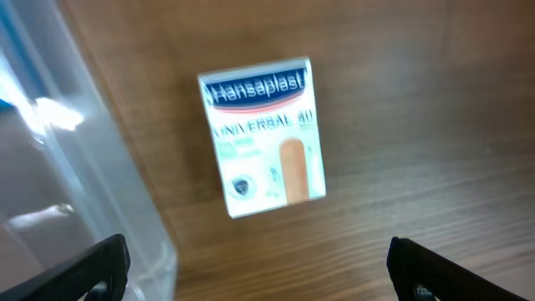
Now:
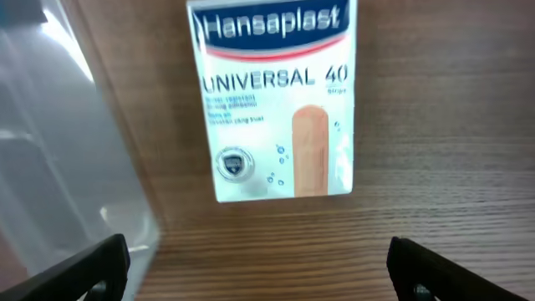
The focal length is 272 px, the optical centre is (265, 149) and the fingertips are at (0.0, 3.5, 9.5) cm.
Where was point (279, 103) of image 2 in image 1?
[270, 139]
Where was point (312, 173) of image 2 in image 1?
[297, 185]
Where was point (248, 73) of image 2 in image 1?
[246, 121]
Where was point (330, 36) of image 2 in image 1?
[298, 92]
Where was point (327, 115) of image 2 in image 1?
[302, 144]
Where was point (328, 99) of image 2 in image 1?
[301, 133]
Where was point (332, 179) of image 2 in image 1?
[311, 187]
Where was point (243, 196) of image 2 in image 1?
[251, 209]
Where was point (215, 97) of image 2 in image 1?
[224, 140]
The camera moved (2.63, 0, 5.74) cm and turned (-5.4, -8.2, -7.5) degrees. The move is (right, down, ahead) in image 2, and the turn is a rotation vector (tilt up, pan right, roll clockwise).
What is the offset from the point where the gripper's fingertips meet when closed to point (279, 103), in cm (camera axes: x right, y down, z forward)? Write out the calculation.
In image 1: (270, 139)
Lens distortion: small
Without the rotation = (270, 139) rotated by (5.4, 8.2, 7.5) degrees = (312, 116)
Shift in x = 312 - 279 = 33 px
Pixels from centre = 312 - 265 = 47 px
Depth = (focal length * move right - pixels from centre * move ahead) / shift = (272 * 2.63 - 47 * 5.74) / 33 = (715.36 - 269.78) / 33 = 445.58 / 33 = 13.5 cm
Right of the camera = (x - centre x) * depth / focal length = (279 - 265) * 13.5 / 272 = 0.7 cm
Down from the camera = (y - centre y) * depth / focal length = (103 - 149) * 13.5 / 272 = -2.3 cm
Offset = (right, down, depth) - fingertips = (0.7, -2.3, 13.5) - (0.0, 3.5, 9.5) = (0.7, -5.8, 4.0) cm
Between the fingers? no
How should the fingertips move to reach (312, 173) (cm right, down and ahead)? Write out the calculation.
In image 1: (297, 185)
Lens distortion: small
Without the rotation = (297, 185) rotated by (5.4, 8.2, 7.5) degrees = (333, 166)
Shift in x = 333 - 312 = 21 px
Pixels from centre = 333 - 265 = 68 px
Depth = (focal length * move right - pixels from centre * move ahead) / shift = (272 * 2.63 - 68 * 5.74) / 21 = (715.36 - 390.32) / 21 = 325.04 / 21 = 15.5 cm
Right of the camera = (x - centre x) * depth / focal length = (312 - 265) * 15.5 / 272 = 2.7 cm
Down from the camera = (y - centre y) * depth / focal length = (173 - 149) * 15.5 / 272 = 1.4 cm
Offset = (right, down, depth) - fingertips = (2.7, 1.4, 15.5) - (0.0, 3.5, 9.5) = (2.7, -2.1, 6.0) cm
Between the fingers? no
